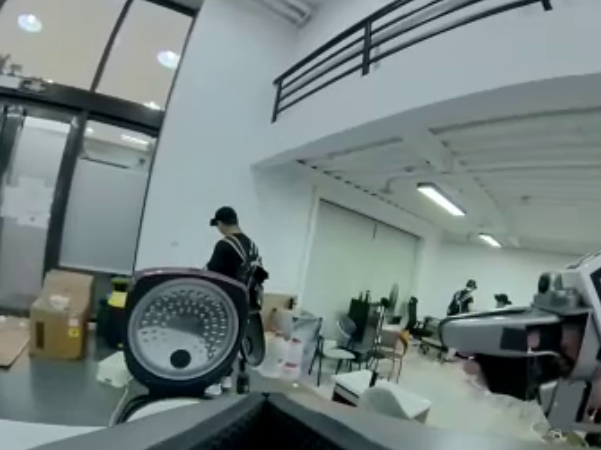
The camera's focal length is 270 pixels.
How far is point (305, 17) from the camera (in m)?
3.07
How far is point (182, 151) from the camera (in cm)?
298.5
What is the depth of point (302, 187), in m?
3.81
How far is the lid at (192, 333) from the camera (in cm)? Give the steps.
Physical span: about 25.5 cm
Opposite edges: (124, 328), (244, 337)
Apparent span = sqrt((244 - 124)^2 + (337 - 328)^2) = 120 px
Distance = focal length * physical span / apparent span = 270 * 25.5 / 120 = 57.4 cm
